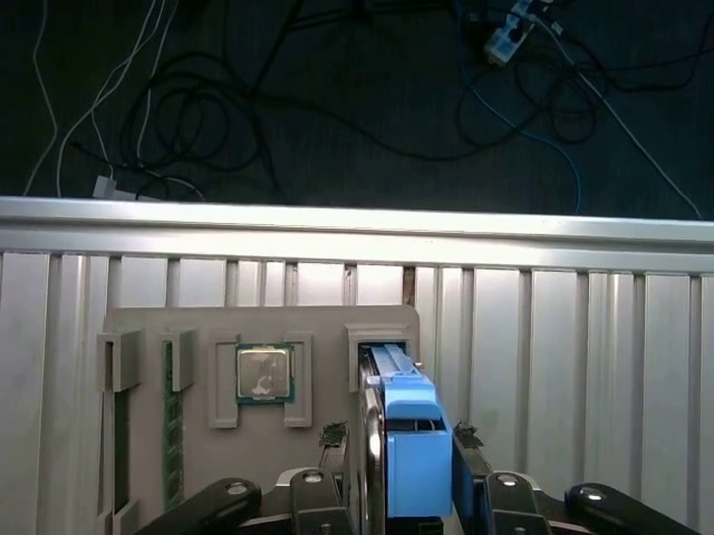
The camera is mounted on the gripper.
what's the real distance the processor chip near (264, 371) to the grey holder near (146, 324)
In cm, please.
Taking depth into account, the processor chip near (264, 371) and the grey holder near (146, 324) are 8.5 centimeters apart.
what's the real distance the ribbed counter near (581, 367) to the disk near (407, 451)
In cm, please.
Taking depth into account, the ribbed counter near (581, 367) and the disk near (407, 451) are 21.4 centimeters apart.
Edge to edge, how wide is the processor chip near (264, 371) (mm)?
The physical width of the processor chip near (264, 371) comes out to 35 millimeters.
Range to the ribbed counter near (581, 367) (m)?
The estimated depth of the ribbed counter near (581, 367) from the camera is 0.300 meters.
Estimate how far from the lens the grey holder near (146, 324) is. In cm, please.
Measured from the camera, the grey holder near (146, 324) is 28.6 centimeters away.
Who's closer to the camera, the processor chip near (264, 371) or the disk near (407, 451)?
Measured from the camera, the closer of the processor chip near (264, 371) and the disk near (407, 451) is the disk.
